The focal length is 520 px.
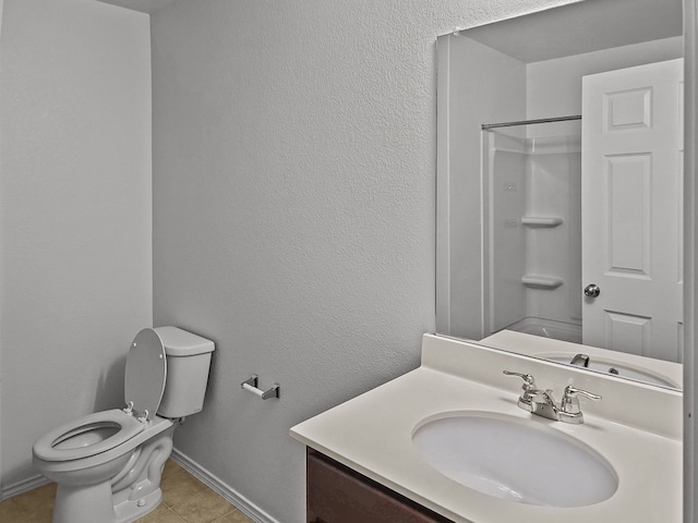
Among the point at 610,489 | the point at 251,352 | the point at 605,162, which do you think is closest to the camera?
the point at 610,489

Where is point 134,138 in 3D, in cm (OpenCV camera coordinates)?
(-113, -65, 271)

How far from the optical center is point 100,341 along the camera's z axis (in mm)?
2678

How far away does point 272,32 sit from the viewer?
2004 mm

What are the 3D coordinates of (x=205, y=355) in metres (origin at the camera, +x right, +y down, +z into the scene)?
(-0.66, 0.43, 2.36)

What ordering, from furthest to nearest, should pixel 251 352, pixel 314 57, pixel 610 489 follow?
pixel 251 352 → pixel 314 57 → pixel 610 489

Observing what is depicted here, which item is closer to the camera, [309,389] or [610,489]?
[610,489]

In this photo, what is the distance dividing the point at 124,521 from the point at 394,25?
87.3 inches

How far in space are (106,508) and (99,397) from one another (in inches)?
28.5

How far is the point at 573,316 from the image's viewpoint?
4.20 ft

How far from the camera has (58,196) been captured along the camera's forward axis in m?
2.48

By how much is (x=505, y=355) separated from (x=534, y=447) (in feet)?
0.88

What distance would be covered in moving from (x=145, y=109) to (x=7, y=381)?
150cm

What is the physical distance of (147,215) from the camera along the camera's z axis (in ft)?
9.17

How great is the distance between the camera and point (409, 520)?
0.94m

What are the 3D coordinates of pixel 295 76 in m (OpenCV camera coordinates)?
(-0.20, -0.69, 1.93)

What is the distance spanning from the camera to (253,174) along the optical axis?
2133mm

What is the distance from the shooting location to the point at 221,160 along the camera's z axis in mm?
2295

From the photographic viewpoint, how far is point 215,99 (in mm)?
2309

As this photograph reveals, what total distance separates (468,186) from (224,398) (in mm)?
1541

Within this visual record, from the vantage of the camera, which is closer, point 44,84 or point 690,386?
point 690,386

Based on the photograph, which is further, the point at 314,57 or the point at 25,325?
the point at 25,325

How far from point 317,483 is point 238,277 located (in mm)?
1265
